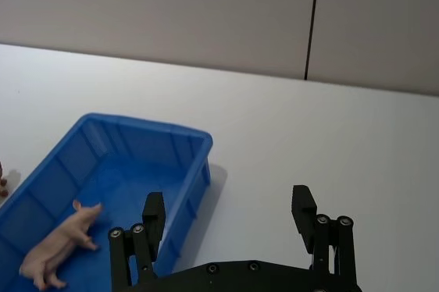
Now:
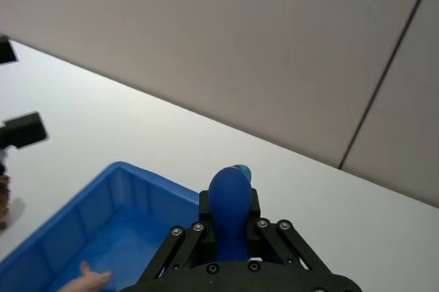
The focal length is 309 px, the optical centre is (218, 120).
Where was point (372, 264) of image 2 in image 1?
[338, 151]
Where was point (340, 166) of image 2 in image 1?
[305, 77]
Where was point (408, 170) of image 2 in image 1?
[365, 64]
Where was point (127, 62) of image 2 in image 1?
[87, 31]
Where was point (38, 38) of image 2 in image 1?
[0, 31]
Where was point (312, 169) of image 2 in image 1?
[277, 86]
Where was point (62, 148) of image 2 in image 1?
[44, 121]
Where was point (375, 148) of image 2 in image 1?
[330, 51]
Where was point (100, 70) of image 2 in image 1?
[65, 47]
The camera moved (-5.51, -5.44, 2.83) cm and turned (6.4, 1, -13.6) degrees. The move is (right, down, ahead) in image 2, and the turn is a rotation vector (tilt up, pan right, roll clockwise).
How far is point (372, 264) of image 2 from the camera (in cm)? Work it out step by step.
Match in image 1: (338, 151)
Lens distortion: small
Without the rotation = (338, 151) rotated by (-6.4, -1, 13.6) degrees = (320, 213)
Parallax in x = 320 - 372 = -52 px
Pixels from centre = 320 - 218 = 102 px
Depth = (focal length * move right - pixels from centre * move ahead) / parallax = (309 * (-5.51) - 102 * 2.83) / (-52) = (-1702.59 - 288.66) / (-52) = -1991.25 / (-52) = 38.3 cm
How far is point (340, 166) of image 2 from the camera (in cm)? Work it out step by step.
Match in image 1: (305, 77)
Lens distortion: small
Without the rotation = (305, 77) rotated by (-6.4, -1, 13.6) degrees = (302, 132)
Parallax in x = 302 - 340 = -38 px
Pixels from centre = 302 - 218 = 84 px
Depth = (focal length * move right - pixels from centre * move ahead) / parallax = (309 * (-5.51) - 84 * 2.83) / (-38) = (-1702.59 - 237.72) / (-38) = -1940.31 / (-38) = 51.1 cm
